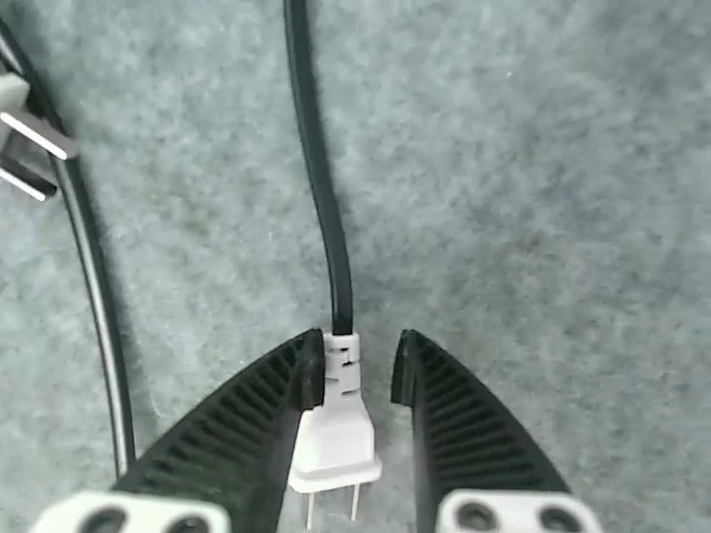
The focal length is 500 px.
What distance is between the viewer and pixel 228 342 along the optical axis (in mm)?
136

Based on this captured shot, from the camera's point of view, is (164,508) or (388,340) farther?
(388,340)

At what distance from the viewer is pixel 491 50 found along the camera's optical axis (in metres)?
0.126

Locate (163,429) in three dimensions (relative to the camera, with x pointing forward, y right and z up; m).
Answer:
(0.140, -0.051, -0.046)

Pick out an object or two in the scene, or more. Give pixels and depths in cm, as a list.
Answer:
- white plug (334, 426): 12.4 cm

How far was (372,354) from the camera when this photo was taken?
140 mm

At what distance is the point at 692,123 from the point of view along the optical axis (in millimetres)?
134

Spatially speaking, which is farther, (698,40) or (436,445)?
(698,40)

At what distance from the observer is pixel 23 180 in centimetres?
12.0

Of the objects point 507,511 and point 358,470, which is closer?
point 507,511

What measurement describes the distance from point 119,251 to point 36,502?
7.6 centimetres

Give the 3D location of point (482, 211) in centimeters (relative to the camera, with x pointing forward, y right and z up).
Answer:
(13.4, 3.5, 1.3)

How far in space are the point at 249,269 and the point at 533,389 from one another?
88 millimetres

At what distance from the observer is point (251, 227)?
131mm

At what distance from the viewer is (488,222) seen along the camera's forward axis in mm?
135

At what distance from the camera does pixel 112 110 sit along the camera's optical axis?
0.403 feet

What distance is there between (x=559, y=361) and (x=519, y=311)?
0.78 inches

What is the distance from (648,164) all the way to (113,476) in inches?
6.65
